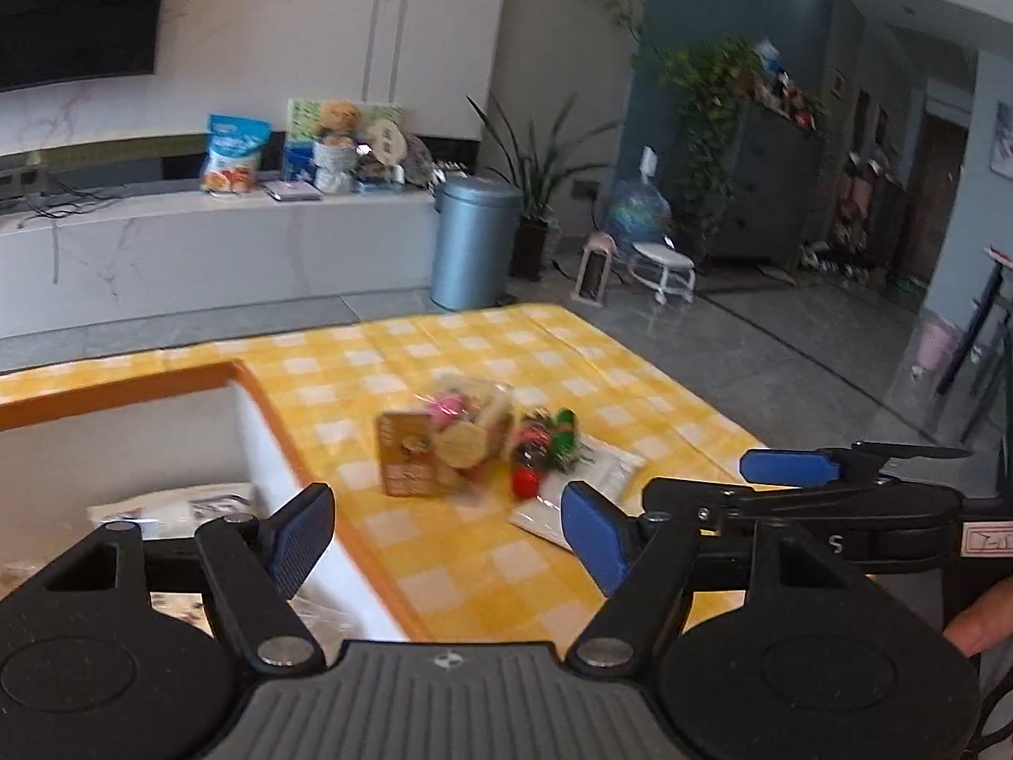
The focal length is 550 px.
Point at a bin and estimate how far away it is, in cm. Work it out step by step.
Location: (479, 210)
Edges: (437, 241), (512, 247)
Size in pixels = √((512 − 437)² + (247 − 241)²) = 75 px
Real size ≈ 23.0 cm
Depth = focal length × real size / size in pixels = 550 × 23.0 / 75 = 168.7 cm
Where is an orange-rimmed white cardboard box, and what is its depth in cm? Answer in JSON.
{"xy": [49, 463], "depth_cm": 23.8}
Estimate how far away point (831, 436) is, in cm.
131.0
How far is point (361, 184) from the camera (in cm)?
161.9
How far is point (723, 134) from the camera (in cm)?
223.7
